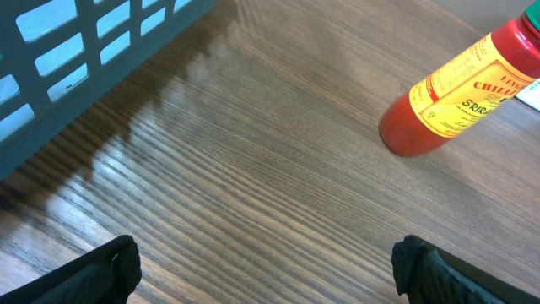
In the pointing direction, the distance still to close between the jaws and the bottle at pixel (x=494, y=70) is 13 cm.
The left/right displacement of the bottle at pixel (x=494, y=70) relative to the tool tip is 16 cm to the right.
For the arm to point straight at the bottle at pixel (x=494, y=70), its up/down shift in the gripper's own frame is 4 cm up.
